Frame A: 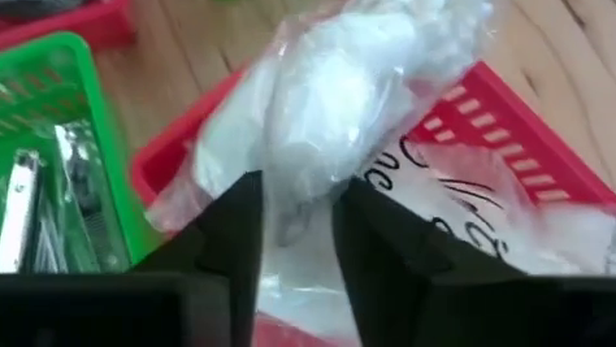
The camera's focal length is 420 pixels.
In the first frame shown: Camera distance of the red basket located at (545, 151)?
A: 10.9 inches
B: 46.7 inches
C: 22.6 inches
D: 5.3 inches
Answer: D
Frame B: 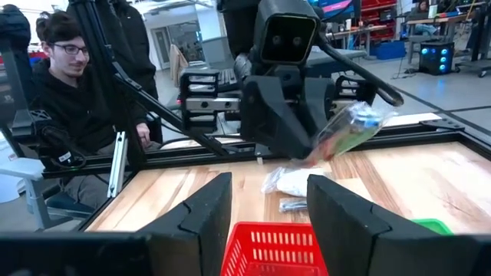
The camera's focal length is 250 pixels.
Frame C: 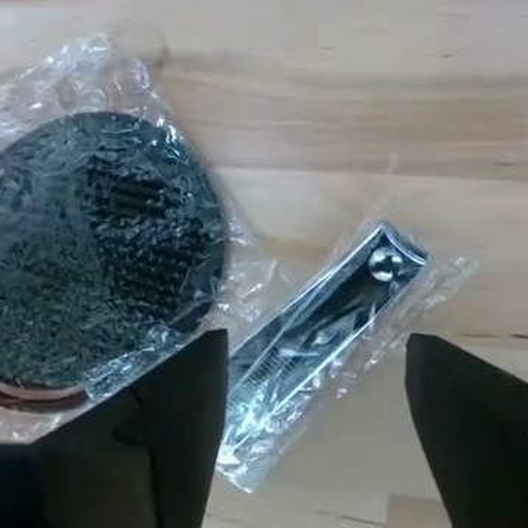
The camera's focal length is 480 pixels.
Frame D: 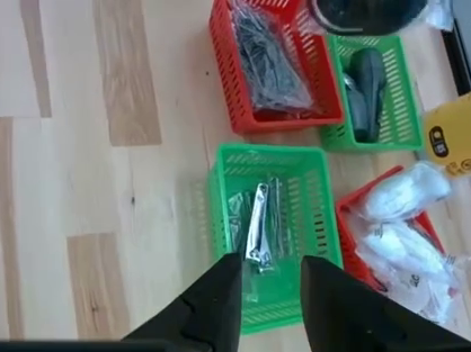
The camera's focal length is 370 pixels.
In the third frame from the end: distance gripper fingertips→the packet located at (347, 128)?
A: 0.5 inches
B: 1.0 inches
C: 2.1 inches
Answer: C
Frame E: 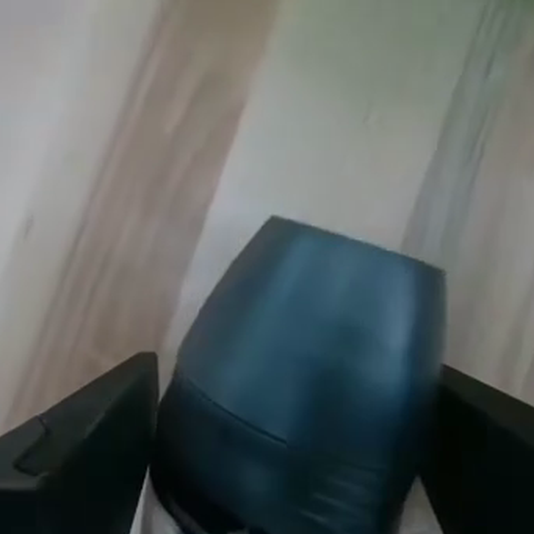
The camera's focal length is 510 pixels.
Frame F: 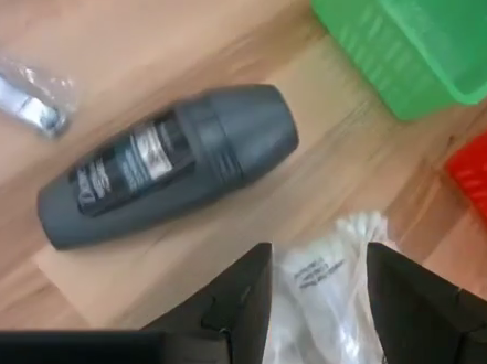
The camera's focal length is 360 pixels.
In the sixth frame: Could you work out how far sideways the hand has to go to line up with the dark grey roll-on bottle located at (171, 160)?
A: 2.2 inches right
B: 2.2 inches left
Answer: B
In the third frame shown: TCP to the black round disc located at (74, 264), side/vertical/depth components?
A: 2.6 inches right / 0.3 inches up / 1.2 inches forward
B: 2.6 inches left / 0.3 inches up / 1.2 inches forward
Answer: B
